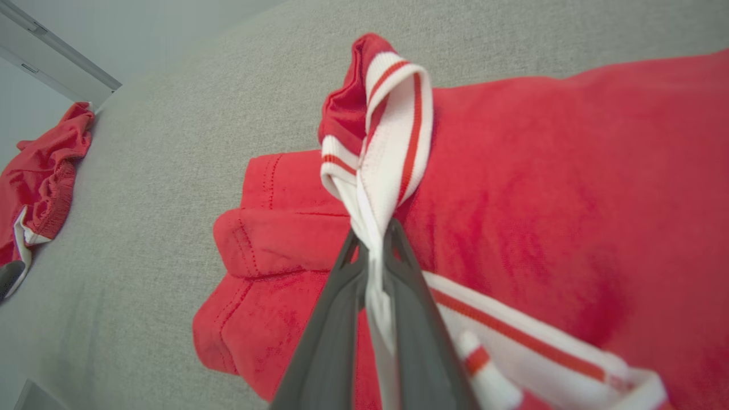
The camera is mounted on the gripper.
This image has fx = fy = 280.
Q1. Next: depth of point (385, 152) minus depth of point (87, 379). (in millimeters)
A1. approximately -106 millimetres

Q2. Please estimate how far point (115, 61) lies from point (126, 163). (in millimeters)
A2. approximately 888 millimetres

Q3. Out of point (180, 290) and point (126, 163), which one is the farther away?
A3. point (126, 163)

